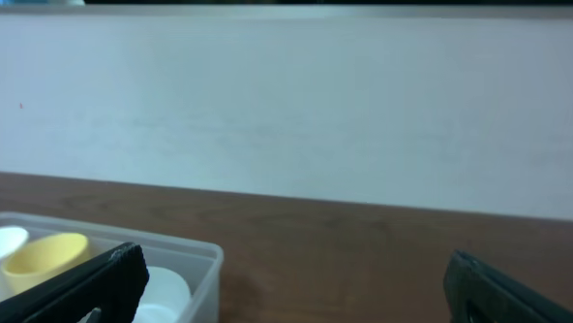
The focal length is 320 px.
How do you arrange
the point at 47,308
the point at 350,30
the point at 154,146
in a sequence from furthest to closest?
the point at 154,146 → the point at 350,30 → the point at 47,308

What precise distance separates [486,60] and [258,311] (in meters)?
0.525

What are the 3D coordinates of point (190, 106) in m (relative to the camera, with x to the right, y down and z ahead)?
(-0.191, -0.110, 0.626)

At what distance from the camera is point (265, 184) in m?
0.660

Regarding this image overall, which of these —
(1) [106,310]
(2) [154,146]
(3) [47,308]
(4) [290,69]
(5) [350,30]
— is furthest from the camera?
(2) [154,146]

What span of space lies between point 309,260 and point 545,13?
54.8 centimetres

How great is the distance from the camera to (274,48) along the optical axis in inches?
22.09

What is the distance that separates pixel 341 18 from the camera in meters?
0.527

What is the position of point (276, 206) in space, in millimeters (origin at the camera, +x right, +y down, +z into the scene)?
(-20, 89, 629)

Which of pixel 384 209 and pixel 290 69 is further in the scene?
pixel 384 209

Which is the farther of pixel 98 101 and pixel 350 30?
pixel 98 101

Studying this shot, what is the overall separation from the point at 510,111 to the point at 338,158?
311 mm

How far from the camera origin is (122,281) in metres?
0.086

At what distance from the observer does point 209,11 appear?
57.0 cm

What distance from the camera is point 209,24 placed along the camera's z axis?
56.5 centimetres

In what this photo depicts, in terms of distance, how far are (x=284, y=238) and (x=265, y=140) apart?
200 mm

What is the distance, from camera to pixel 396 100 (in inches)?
22.00

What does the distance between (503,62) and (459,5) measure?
4.91 inches

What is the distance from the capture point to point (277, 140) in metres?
0.621

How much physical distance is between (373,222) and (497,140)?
26.8 cm

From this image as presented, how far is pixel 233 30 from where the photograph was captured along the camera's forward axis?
1.841 feet

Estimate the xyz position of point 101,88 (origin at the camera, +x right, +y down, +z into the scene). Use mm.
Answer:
(-380, -149, 643)

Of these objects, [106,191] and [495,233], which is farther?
[106,191]
